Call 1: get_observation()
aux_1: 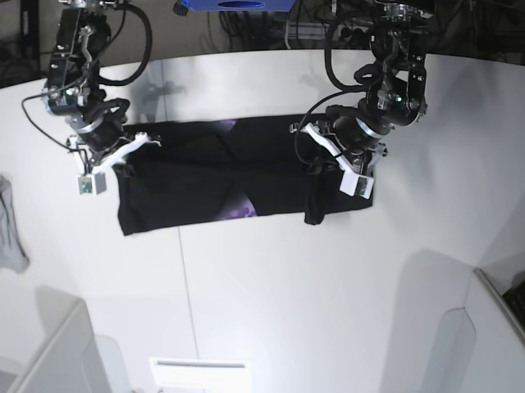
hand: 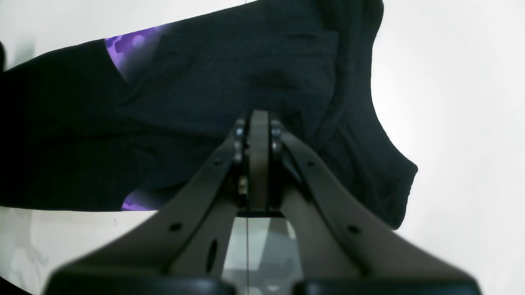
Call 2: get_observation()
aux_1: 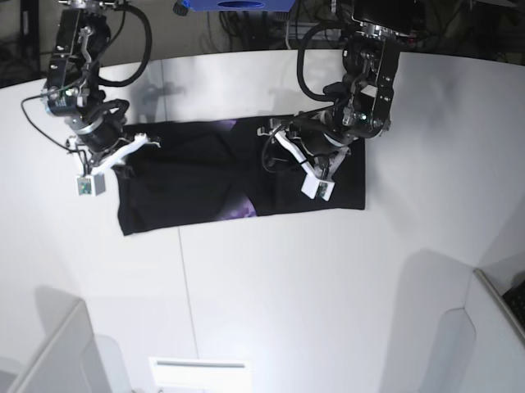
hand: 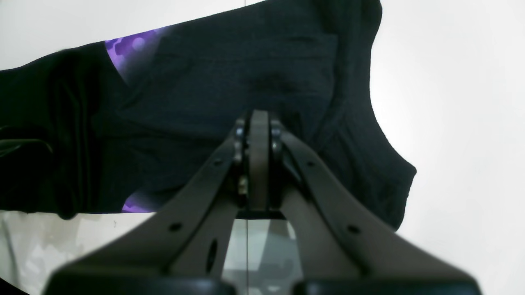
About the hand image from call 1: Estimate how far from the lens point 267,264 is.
8.3 inches
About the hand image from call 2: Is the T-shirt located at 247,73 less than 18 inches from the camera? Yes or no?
yes
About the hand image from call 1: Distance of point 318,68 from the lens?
7.6 inches
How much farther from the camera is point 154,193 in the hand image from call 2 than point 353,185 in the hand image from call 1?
1.4 inches
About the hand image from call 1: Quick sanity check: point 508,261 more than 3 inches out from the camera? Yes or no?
yes
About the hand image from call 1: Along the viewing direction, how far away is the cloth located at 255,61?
8.0 inches
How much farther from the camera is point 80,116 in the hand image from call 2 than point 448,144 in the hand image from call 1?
1.7 inches
